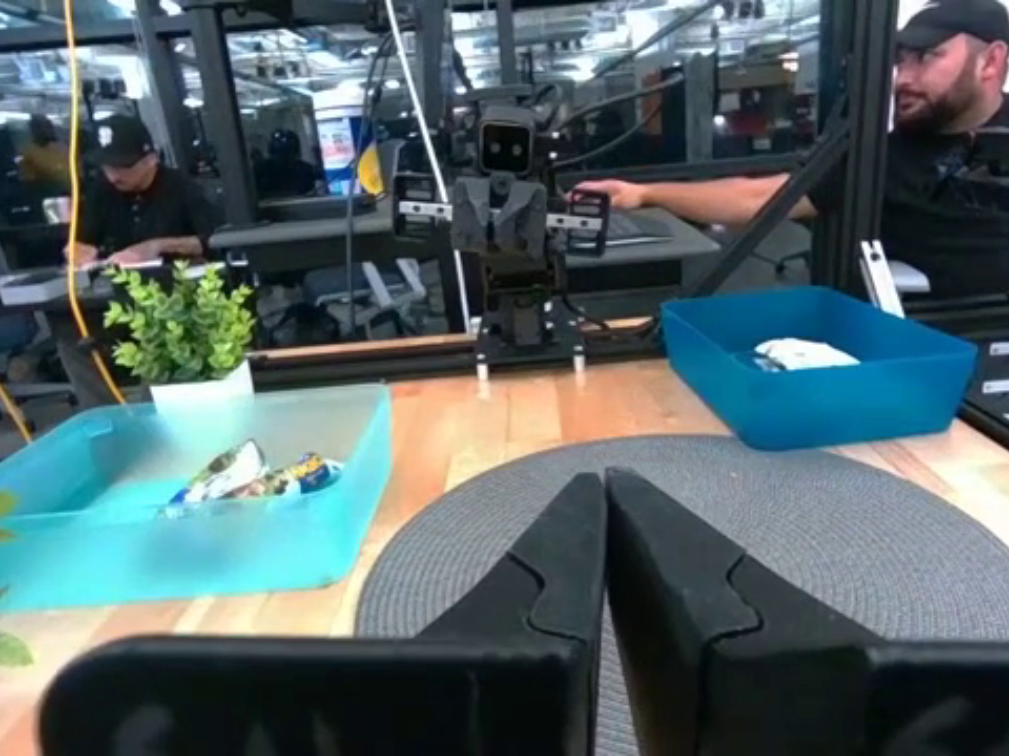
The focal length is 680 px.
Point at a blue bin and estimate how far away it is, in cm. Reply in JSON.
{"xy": [890, 397], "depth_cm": 52.1}
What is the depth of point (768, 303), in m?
0.744
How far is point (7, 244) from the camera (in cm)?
336.2
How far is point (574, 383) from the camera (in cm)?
71.9
